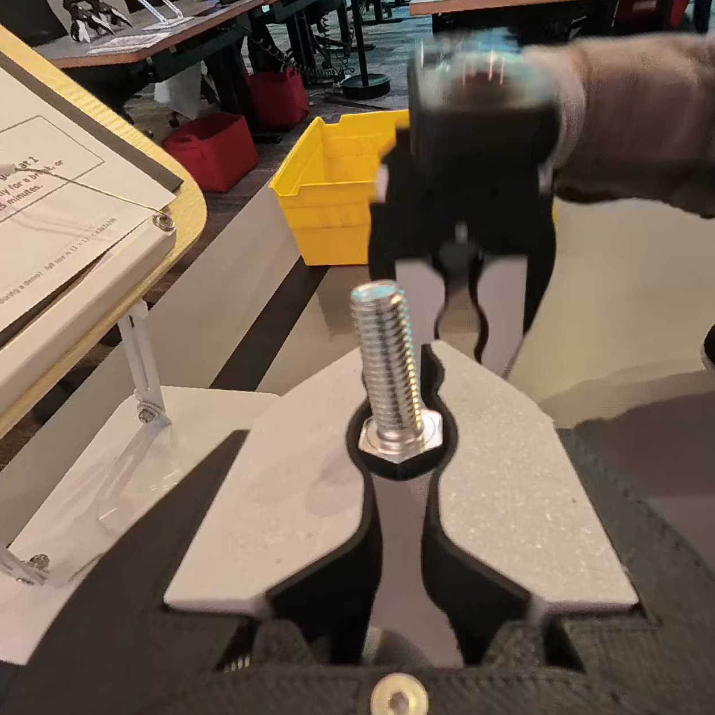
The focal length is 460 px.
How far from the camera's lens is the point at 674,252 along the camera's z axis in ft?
1.543

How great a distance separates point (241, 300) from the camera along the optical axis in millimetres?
543

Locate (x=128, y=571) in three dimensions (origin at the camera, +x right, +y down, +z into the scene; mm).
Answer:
(-33, 32, 68)

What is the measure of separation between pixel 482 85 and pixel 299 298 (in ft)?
1.311

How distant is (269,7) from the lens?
10.117 ft

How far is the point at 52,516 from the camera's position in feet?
1.191

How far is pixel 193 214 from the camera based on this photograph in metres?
0.335

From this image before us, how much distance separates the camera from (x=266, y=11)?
3.013m

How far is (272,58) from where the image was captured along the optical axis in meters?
3.421

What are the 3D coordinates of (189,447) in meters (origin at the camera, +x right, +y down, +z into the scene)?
(-0.135, 0.076, 0.389)

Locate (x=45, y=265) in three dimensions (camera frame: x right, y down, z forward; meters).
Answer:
(-0.158, -0.046, 0.257)

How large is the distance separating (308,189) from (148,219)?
22.8 cm

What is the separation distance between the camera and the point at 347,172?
66.5cm

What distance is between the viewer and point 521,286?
22.7 cm
